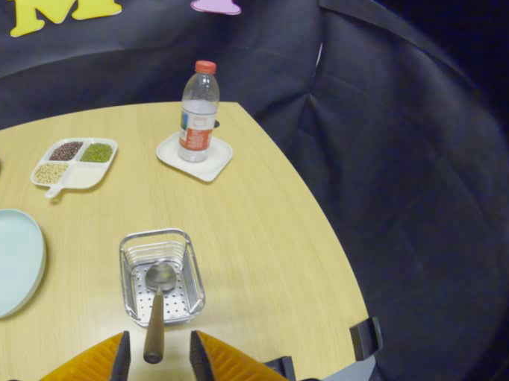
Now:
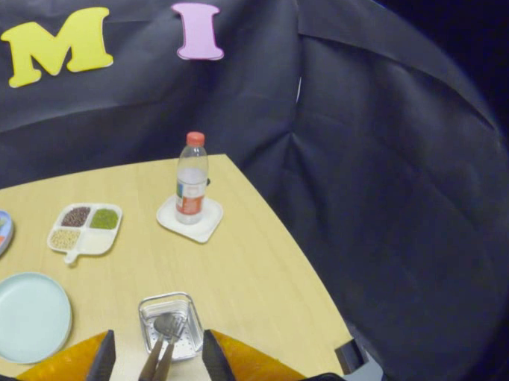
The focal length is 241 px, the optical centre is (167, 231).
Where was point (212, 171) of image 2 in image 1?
[222, 114]
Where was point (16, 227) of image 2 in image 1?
[1, 165]
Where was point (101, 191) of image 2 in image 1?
[97, 128]
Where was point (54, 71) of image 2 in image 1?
[58, 19]
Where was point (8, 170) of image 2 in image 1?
[3, 114]
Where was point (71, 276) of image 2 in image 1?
[52, 213]
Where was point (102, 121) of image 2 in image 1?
[106, 63]
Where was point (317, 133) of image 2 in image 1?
[335, 96]
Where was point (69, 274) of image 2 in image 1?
[50, 210]
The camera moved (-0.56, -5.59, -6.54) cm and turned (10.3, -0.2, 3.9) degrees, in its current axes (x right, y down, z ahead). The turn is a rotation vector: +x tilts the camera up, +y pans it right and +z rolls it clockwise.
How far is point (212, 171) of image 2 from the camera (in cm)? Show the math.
Same point in image 1: (222, 114)
Lens distortion: too large to triangulate
Depth by eye ≈ 70.7 cm
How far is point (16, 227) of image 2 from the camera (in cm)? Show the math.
Same point in image 1: (1, 165)
Lens distortion: too large to triangulate
Depth by eye ≈ 55.2 cm
